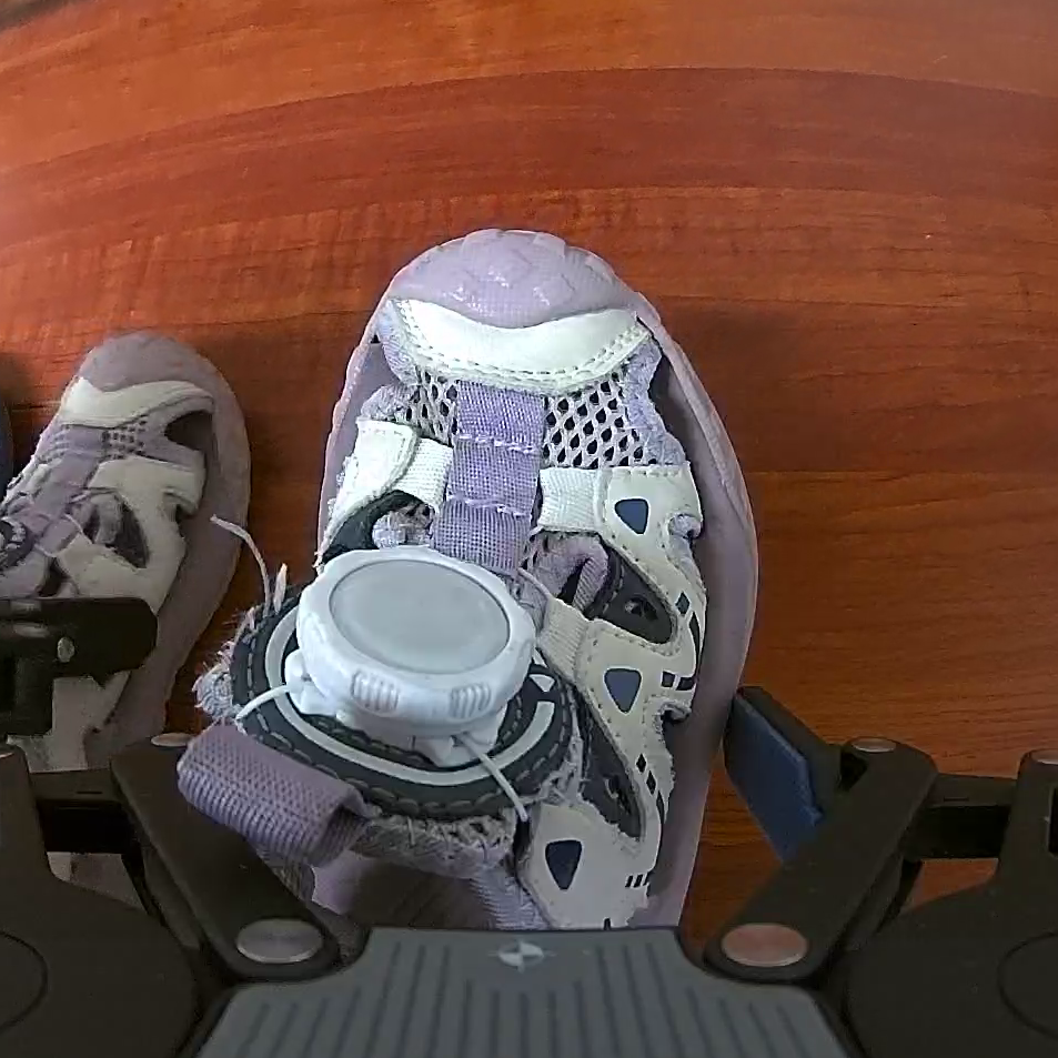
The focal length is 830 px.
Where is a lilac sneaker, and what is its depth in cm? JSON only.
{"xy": [479, 722], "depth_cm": 8.3}
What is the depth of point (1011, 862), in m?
0.063
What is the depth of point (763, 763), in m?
0.111
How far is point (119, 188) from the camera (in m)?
0.307
